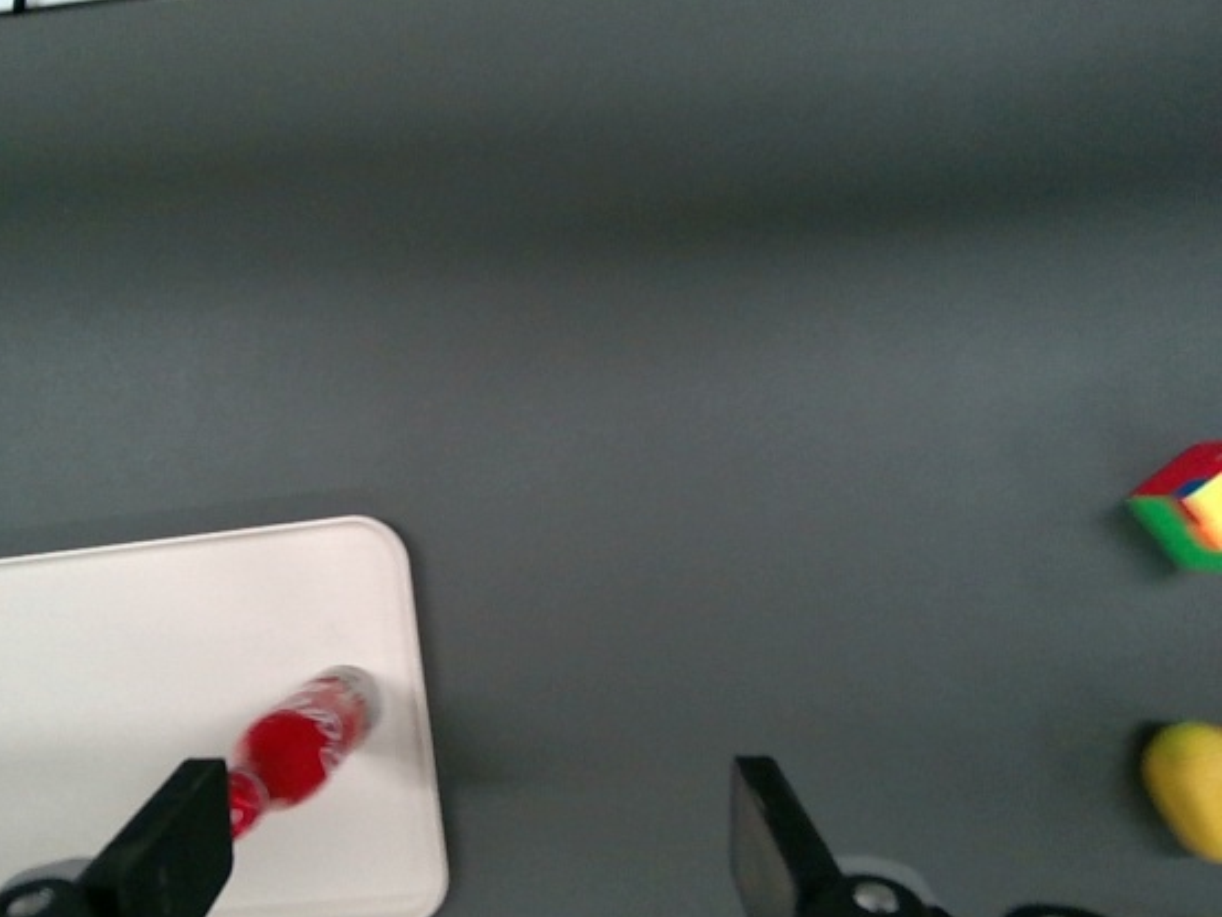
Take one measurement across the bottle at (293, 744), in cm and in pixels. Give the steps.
Actual size ≈ 4.6 cm
Edges: (270, 712), (324, 785)
Size in pixels = √((324 - 270)² + (785 - 712)²) = 91 px
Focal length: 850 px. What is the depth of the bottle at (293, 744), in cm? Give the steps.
Distance from the camera = focal length × actual size / size in pixels = 850 × 4.6 / 91 = 43.0 cm
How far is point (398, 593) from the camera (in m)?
0.550
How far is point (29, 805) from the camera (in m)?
0.565
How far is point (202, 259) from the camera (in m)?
0.562
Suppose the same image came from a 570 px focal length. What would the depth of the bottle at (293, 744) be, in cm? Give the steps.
Distance from the camera = focal length × actual size / size in pixels = 570 × 4.6 / 91 = 28.8 cm
